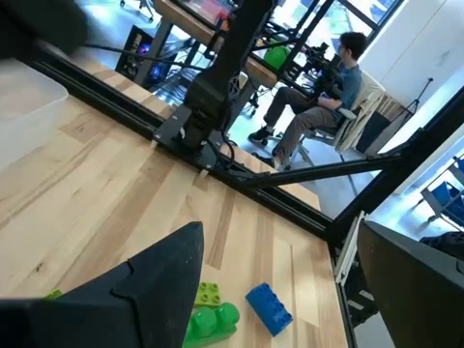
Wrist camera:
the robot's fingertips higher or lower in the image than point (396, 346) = Higher
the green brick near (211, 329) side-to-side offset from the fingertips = 6.0cm left
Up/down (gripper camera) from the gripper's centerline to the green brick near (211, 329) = Down
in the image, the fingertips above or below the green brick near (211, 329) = Above
